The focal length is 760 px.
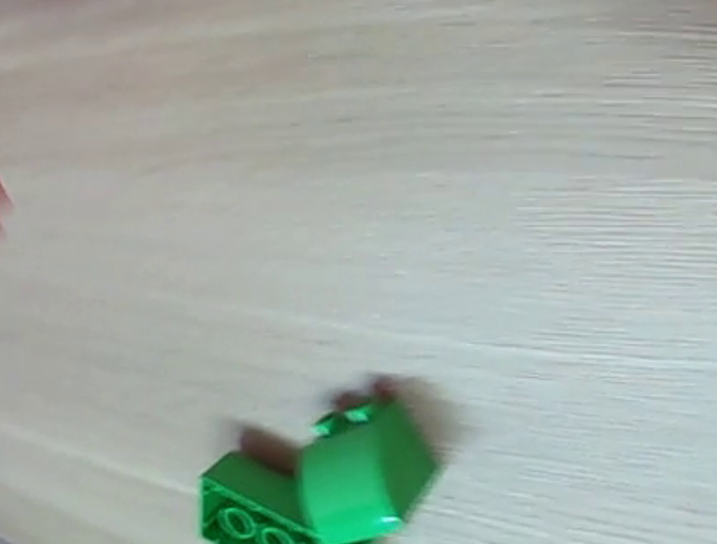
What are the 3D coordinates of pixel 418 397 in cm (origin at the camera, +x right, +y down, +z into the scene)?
(1.8, 3.8, 22.7)

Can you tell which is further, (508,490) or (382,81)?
(508,490)

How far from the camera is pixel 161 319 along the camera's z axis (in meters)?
0.267

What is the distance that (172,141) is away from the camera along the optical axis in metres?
0.237

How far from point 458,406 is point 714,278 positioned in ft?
0.279

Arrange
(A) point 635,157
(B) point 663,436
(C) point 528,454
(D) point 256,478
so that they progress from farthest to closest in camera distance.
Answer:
(D) point 256,478 > (C) point 528,454 > (B) point 663,436 > (A) point 635,157

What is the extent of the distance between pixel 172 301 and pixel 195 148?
0.059m

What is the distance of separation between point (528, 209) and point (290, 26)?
82 mm

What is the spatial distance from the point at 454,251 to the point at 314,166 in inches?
1.85

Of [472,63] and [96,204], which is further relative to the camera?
[96,204]

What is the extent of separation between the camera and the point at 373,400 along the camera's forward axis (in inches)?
8.98

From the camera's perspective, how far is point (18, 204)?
286 mm

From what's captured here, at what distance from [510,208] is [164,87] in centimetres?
11.5

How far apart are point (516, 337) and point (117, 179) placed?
0.144 metres

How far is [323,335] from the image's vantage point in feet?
0.774

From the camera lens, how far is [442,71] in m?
0.188

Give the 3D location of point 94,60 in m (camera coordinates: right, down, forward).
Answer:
(-0.089, -0.072, 0.240)

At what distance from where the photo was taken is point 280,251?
0.761ft

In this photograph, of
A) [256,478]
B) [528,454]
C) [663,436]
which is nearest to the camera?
[663,436]

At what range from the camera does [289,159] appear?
8.61 inches

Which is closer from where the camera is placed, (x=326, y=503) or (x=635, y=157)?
(x=635, y=157)

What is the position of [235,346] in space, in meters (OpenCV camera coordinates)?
(-0.041, 0.025, 0.254)

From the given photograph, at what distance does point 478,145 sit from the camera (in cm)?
19.1
